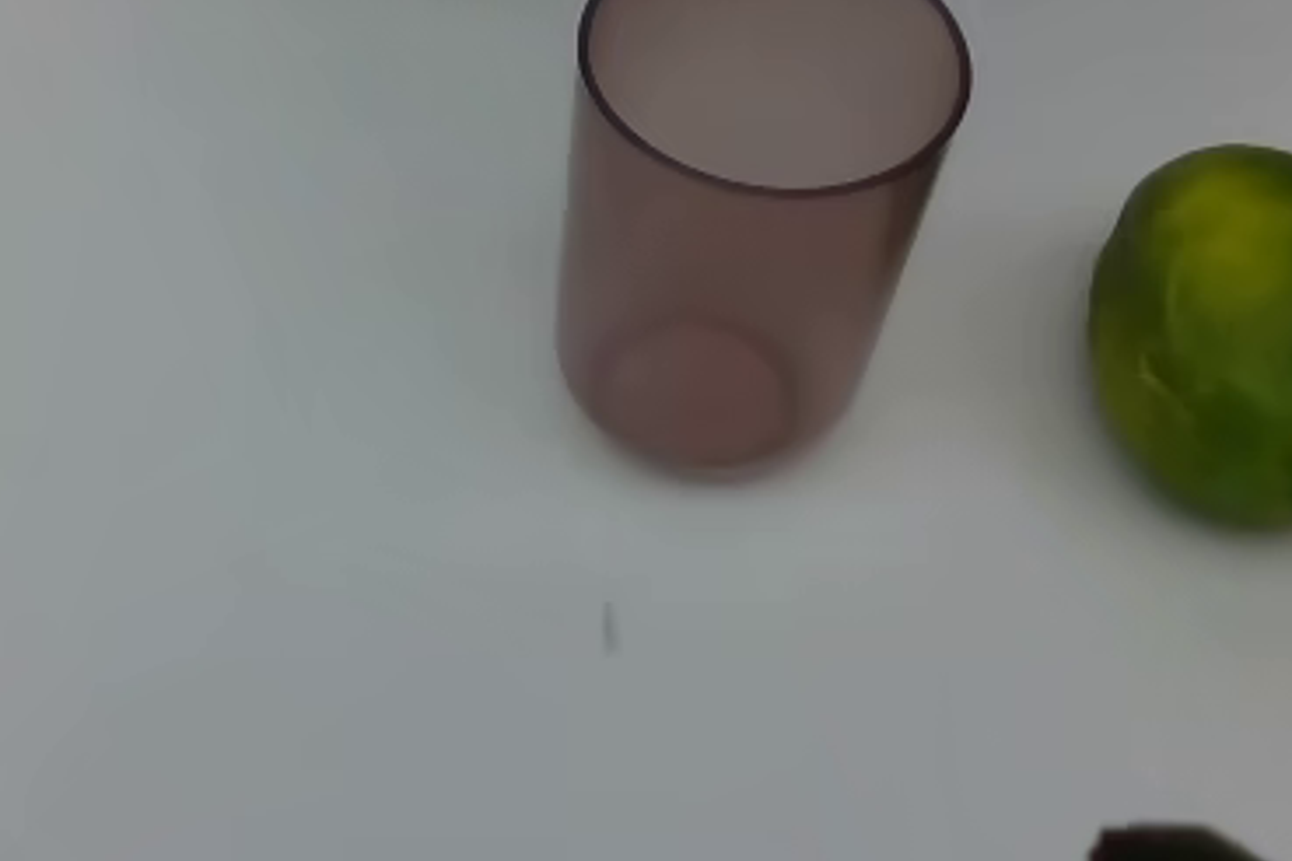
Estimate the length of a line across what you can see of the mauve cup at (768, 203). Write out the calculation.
Real span ≈ 6.2 cm
Edge pixels: (571, 188), (920, 215)
Span in the image = √((920 − 571)² + (215 − 188)²) = 350 px
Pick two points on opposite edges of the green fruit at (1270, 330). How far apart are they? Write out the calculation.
Real span ≈ 7.5 cm
Edge pixels: (1270, 152), (1270, 526)
Span in the image = 526 − 152 = 374 px
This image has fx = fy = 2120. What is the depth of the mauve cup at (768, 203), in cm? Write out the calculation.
Depth = focal length × real span ÷ span in the image = 2120 × 6.2 ÷ 350 = 37.6 cm
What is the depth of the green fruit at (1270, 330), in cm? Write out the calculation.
Depth = focal length × real span ÷ span in the image = 2120 × 7.5 ÷ 374 = 42.5 cm
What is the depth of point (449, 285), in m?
0.471
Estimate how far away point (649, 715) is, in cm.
40.6
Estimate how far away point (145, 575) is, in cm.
42.4
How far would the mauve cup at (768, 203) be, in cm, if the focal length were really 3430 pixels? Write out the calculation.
Depth = focal length × real span ÷ span in the image = 3430 × 6.2 ÷ 350 = 60.8 cm
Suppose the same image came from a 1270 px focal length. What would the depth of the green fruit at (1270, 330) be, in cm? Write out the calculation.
Depth = focal length × real span ÷ span in the image = 1270 × 7.5 ÷ 374 = 25.5 cm
